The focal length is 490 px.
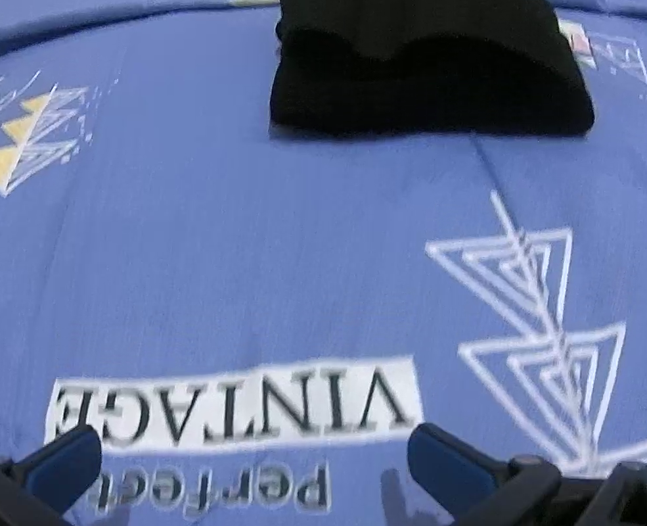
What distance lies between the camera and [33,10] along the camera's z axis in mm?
463

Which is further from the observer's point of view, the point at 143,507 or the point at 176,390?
the point at 176,390

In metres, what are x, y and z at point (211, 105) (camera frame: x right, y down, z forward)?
(-0.079, -0.117, 0.340)

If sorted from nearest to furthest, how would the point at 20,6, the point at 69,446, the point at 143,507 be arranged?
1. the point at 69,446
2. the point at 143,507
3. the point at 20,6

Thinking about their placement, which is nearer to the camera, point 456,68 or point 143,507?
point 143,507

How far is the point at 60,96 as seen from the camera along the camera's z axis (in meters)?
0.37

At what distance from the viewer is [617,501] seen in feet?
0.24

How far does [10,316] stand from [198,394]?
12.2 centimetres

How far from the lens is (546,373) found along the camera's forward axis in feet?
0.66

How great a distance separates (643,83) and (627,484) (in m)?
0.43

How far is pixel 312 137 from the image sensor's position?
1.020ft

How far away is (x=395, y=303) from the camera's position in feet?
0.75

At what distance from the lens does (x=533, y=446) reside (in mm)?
179

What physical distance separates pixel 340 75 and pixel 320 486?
0.746 ft

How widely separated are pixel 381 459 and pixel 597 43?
458 millimetres

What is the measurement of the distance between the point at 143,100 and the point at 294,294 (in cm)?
22.4

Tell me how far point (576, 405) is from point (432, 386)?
67 millimetres

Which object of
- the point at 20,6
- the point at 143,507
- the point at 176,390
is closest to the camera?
the point at 143,507

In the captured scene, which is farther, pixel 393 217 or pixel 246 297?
pixel 393 217

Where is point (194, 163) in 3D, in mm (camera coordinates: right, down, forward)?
(-80, -64, 299)

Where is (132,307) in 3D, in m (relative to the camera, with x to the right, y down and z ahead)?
(-0.095, 0.021, 0.231)

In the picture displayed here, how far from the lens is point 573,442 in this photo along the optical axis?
17.8cm

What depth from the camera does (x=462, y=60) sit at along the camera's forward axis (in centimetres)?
27.1
